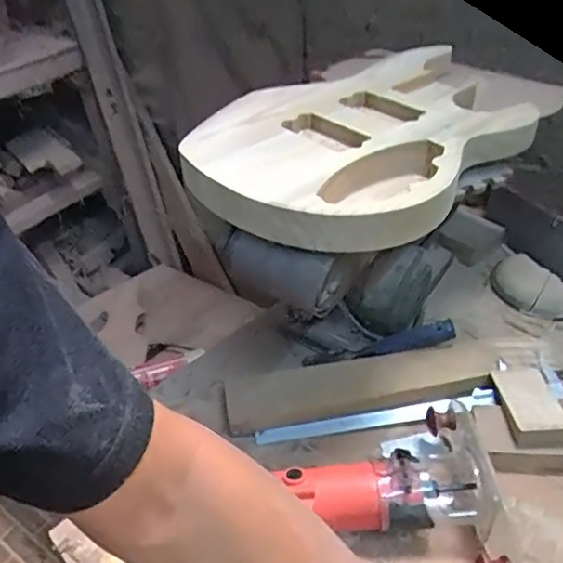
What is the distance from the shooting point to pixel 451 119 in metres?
0.63

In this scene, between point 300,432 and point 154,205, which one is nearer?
point 300,432

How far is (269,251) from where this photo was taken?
55.2 centimetres

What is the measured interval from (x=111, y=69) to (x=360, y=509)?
3.840ft

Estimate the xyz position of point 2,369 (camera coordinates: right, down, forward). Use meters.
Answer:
(-0.113, 0.035, 0.225)

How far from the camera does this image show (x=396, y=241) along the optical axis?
1.669 feet

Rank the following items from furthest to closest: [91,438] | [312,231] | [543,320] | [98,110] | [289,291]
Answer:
1. [98,110]
2. [543,320]
3. [289,291]
4. [312,231]
5. [91,438]

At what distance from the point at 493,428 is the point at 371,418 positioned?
143mm

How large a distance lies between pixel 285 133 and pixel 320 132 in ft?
0.13

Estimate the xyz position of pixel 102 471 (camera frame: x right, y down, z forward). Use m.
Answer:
(-0.081, 0.086, 0.253)

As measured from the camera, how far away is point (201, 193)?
563 millimetres

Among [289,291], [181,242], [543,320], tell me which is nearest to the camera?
[289,291]

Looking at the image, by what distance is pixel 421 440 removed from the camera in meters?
0.68

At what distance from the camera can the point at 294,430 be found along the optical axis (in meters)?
0.71

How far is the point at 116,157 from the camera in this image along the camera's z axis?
1.49 metres

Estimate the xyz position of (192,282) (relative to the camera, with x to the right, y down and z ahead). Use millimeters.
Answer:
(-259, 4, 1630)

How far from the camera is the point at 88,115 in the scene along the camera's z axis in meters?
1.44

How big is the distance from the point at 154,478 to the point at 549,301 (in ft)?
2.38

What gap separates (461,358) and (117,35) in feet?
3.42

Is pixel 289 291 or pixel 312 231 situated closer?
pixel 312 231

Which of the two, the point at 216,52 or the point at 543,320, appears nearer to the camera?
the point at 543,320

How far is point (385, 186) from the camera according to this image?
557mm

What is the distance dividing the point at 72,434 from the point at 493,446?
52.8 centimetres
